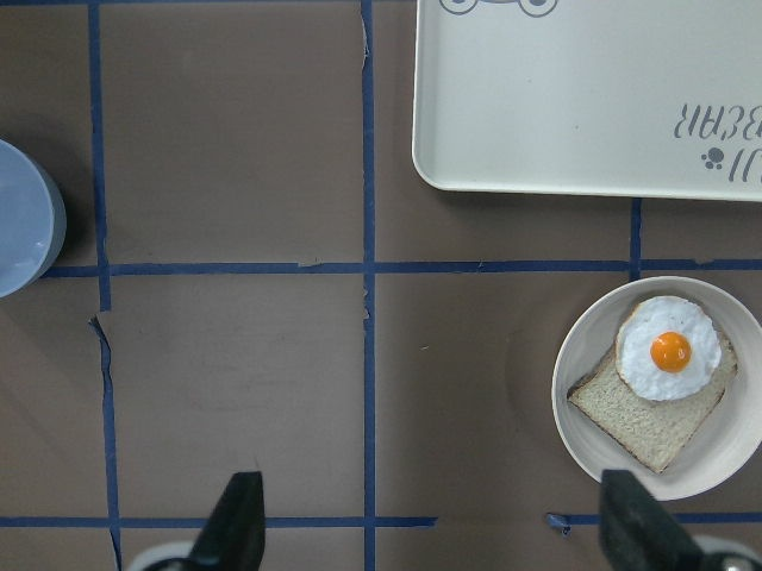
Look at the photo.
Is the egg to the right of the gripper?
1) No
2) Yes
2
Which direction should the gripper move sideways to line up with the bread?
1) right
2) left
1
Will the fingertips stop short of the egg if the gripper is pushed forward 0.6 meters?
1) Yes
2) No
2
